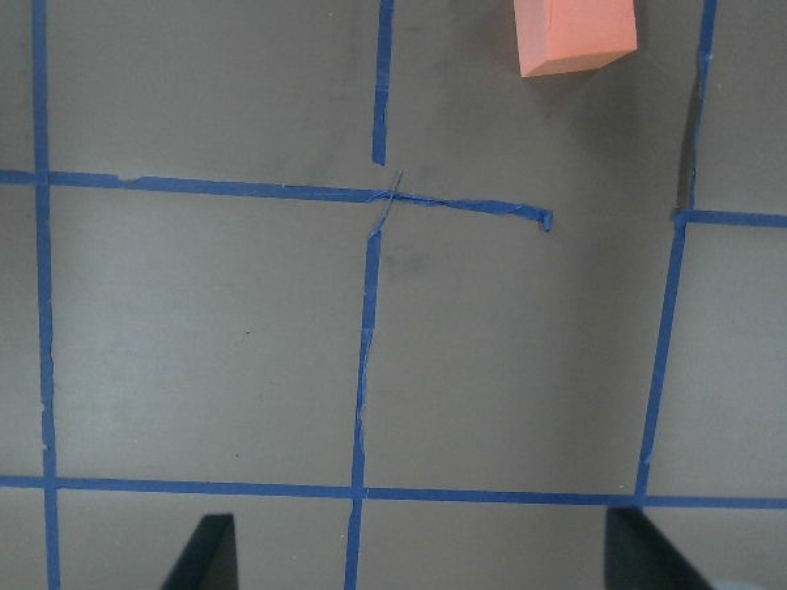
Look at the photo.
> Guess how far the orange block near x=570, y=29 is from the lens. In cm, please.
38.7
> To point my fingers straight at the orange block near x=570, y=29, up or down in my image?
up
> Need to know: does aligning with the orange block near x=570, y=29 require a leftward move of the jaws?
no
